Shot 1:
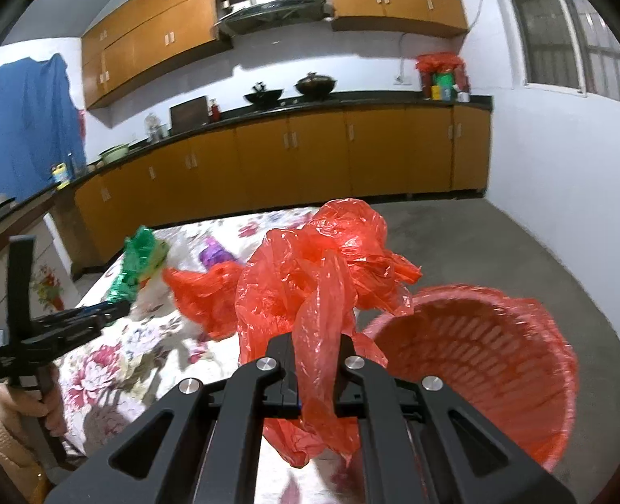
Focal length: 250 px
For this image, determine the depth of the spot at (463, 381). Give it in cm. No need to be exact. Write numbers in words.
Thirty-two centimetres
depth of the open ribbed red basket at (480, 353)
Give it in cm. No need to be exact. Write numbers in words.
Twenty-nine centimetres
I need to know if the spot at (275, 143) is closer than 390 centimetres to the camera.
Yes
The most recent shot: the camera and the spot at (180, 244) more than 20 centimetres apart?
Yes
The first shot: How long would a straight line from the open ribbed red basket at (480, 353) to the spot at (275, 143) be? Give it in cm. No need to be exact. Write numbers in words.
One hundred sixty-three centimetres
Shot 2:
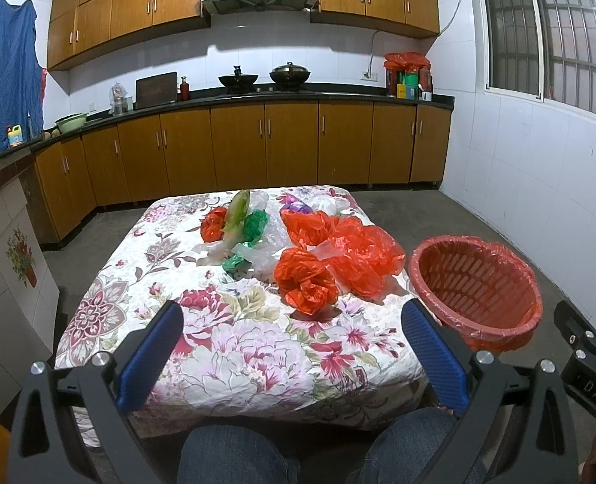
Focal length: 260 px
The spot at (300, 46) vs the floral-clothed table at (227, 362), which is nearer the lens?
The floral-clothed table at (227, 362)
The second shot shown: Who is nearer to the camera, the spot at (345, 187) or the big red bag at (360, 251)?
The big red bag at (360, 251)
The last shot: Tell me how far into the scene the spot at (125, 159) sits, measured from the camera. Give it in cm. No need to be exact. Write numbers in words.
One hundred sixty-two centimetres
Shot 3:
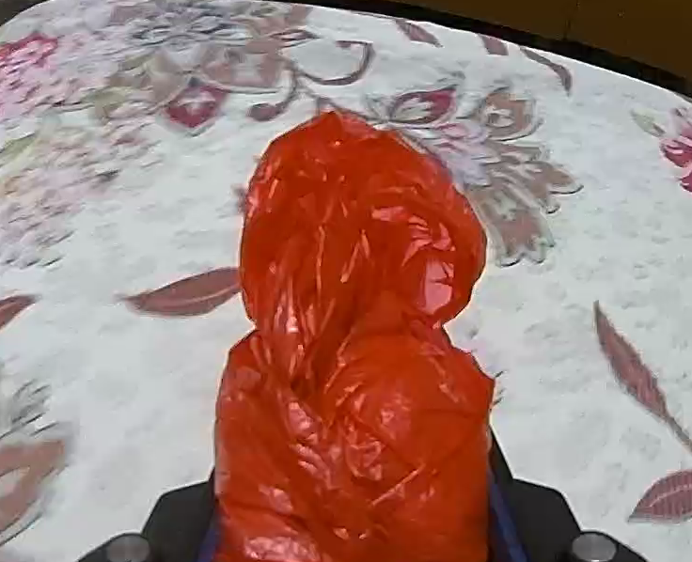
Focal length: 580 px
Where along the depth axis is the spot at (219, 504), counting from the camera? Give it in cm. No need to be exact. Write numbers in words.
Nine centimetres
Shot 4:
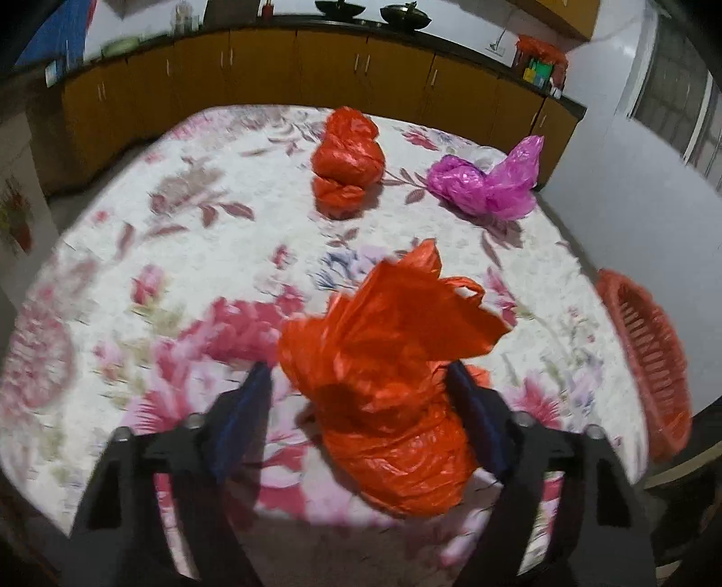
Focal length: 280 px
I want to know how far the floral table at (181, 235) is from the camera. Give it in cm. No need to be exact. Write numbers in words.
Seventeen centimetres
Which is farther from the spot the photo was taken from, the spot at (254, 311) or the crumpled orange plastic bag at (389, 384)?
The spot at (254, 311)
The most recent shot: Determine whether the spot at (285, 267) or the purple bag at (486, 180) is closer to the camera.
The spot at (285, 267)
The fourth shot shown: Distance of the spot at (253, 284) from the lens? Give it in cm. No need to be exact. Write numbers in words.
Sixteen centimetres
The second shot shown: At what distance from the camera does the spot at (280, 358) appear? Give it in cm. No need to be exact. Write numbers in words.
Twenty-eight centimetres
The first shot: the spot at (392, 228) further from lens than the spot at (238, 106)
No
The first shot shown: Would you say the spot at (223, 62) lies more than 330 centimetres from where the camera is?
No
